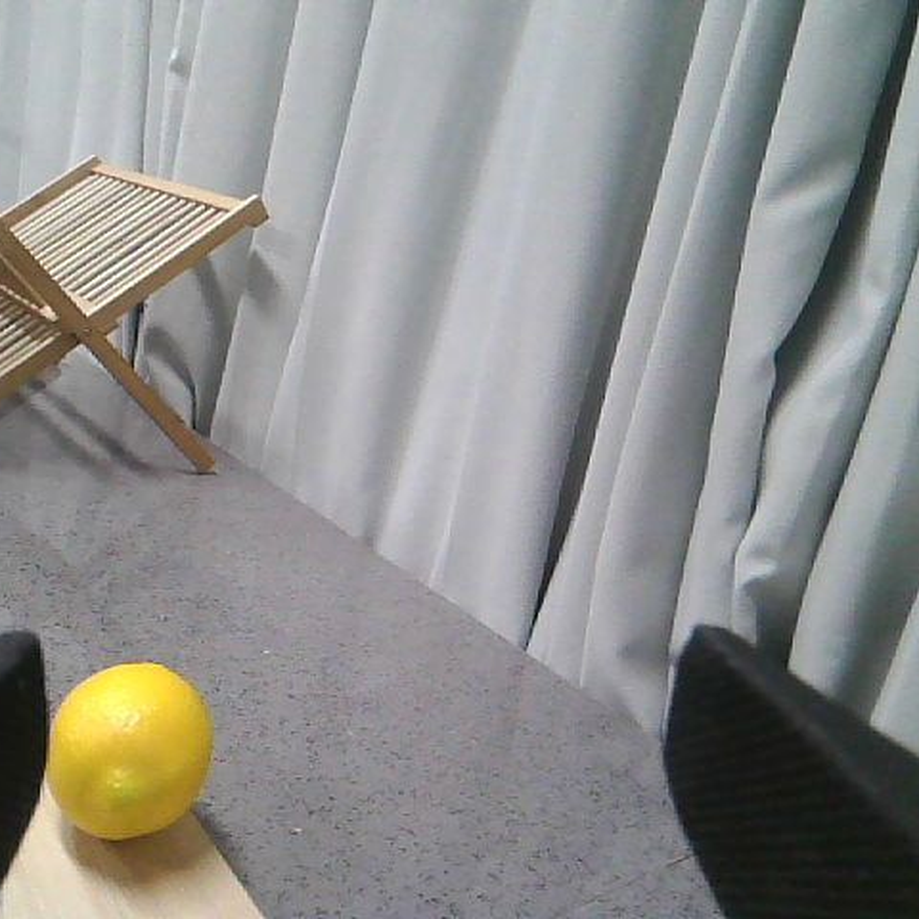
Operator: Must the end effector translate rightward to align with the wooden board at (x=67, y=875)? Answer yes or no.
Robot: No
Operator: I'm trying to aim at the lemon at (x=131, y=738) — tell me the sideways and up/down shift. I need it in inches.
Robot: 3.5 left; 6.2 down
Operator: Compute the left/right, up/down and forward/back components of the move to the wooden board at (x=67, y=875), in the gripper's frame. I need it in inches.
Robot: 4.4 left; 8.1 down; 7.0 forward
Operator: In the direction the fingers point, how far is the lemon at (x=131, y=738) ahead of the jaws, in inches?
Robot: 7.6
